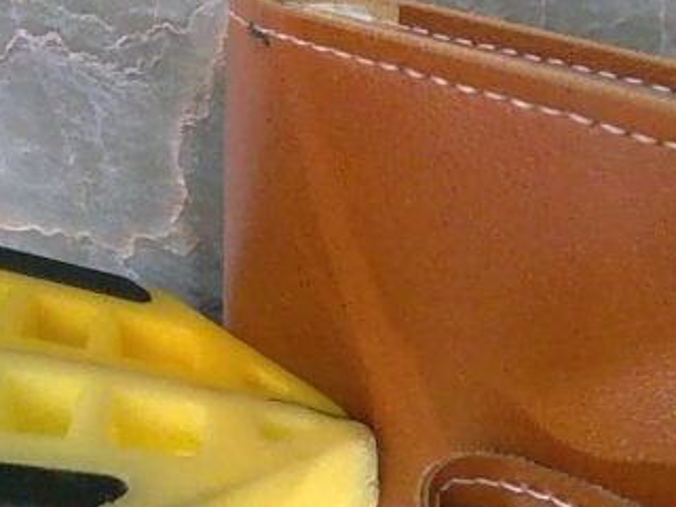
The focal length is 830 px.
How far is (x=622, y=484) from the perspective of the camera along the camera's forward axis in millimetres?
83

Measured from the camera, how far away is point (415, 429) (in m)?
0.101

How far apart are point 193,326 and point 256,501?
3.4 cm

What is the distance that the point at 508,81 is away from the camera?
78 mm

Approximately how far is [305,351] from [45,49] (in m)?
0.079

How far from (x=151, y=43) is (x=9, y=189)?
0.056m

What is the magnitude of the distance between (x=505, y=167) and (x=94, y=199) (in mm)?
96

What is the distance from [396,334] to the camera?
98mm

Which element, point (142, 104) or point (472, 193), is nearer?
point (472, 193)

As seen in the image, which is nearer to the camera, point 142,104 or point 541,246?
point 541,246

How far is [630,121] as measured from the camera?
7.1cm

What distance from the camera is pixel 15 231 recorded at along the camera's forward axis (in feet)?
0.574

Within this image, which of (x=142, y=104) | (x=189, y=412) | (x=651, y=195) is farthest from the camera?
(x=142, y=104)

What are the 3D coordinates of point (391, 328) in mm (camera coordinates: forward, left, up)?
(98, -7, -9)

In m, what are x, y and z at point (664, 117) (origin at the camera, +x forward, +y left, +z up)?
(0.069, -0.028, 0.012)

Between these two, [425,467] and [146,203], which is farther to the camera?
[146,203]

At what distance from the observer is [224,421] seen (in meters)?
0.096

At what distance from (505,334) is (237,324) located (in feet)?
0.144

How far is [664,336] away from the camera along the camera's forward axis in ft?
0.246

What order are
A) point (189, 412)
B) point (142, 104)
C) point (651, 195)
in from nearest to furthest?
1. point (651, 195)
2. point (189, 412)
3. point (142, 104)

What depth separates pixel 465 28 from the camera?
0.093m

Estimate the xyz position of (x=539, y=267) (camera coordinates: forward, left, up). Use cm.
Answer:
(8.2, -2.0, -0.1)
